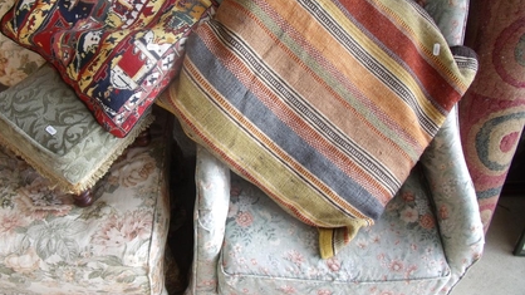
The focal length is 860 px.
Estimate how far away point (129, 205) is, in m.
1.788
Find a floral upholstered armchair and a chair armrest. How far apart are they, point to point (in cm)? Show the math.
Floral upholstered armchair: pixel (286, 247), depth ≈ 173.5 cm
Chair armrest: pixel (454, 197), depth ≈ 171.6 cm
Offset in the image plane ≈ 34.9 cm
Depth offset = 173.5 - 171.6 = 1.9 cm
Total distance = √(offset in the image plane² + depth offset²) = √(34.9² + 1.9²) = 35.0 cm
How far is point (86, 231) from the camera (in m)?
1.742
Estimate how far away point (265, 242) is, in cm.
174.1
